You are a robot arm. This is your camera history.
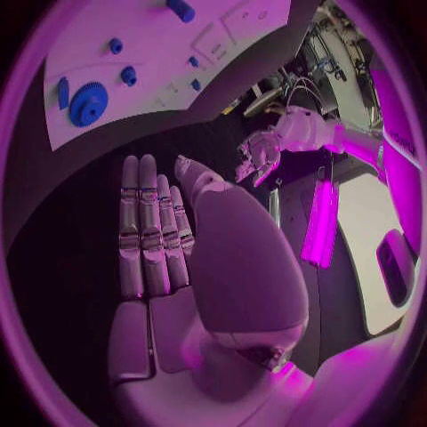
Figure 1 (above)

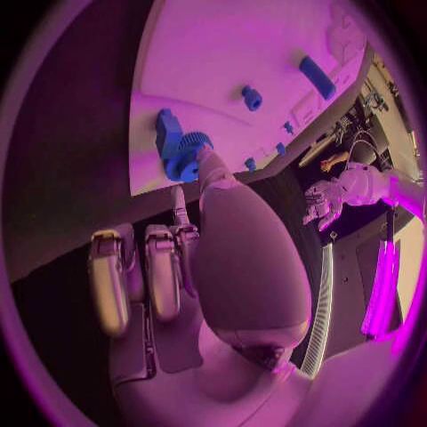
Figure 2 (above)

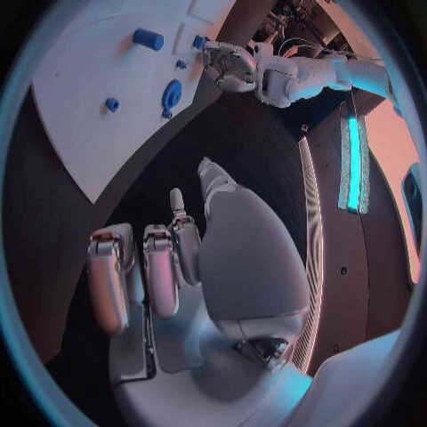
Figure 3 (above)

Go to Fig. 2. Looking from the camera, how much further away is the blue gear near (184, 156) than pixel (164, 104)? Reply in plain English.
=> My estimate is 4.7 centimeters.
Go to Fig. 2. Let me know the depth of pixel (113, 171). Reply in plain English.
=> Roughly 9.7 centimeters.
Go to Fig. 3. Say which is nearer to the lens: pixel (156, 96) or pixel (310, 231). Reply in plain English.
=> Pixel (156, 96) is nearer the lens.
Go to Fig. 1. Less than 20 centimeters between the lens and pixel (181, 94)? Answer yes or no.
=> no
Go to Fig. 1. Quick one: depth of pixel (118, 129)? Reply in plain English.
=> Pixel (118, 129) sits about 20.3 centimeters away.
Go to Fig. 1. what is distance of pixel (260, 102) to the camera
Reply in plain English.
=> I'd say 119.2 centimeters.
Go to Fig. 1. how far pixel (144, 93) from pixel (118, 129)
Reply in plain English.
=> That's roughly 9.6 centimeters.
